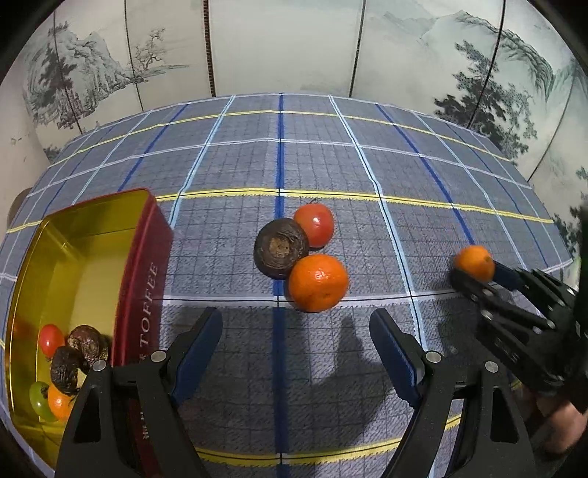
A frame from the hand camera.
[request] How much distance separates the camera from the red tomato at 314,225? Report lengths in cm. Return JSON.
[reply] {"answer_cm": 16.1}
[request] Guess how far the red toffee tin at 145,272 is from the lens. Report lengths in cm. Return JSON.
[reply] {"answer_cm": 12.6}
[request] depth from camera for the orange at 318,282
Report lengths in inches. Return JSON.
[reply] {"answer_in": 5.0}
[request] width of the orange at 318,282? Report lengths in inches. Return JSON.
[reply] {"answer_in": 1.5}
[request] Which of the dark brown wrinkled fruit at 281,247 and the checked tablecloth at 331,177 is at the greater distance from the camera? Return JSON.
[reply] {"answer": "checked tablecloth"}
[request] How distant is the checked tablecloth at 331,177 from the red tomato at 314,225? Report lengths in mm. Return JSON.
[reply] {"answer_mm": 97}
